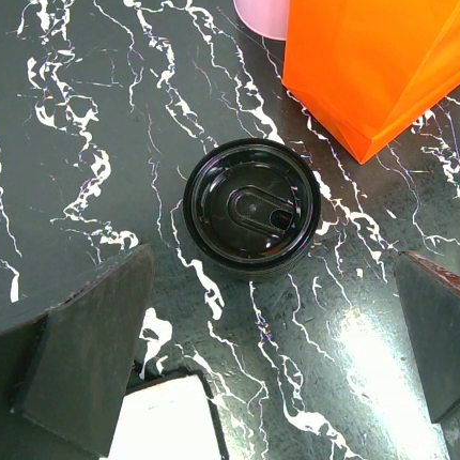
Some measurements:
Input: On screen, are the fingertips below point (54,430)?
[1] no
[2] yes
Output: 1
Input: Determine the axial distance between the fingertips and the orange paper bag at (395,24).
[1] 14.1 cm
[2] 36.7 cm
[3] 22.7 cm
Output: 1
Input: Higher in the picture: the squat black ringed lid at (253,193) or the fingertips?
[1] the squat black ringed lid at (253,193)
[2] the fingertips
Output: 1
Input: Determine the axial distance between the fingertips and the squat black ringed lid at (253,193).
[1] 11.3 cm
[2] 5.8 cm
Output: 1
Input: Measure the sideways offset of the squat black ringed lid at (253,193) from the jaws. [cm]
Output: 1.9 cm to the left
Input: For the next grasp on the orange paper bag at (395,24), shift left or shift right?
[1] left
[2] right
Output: 2
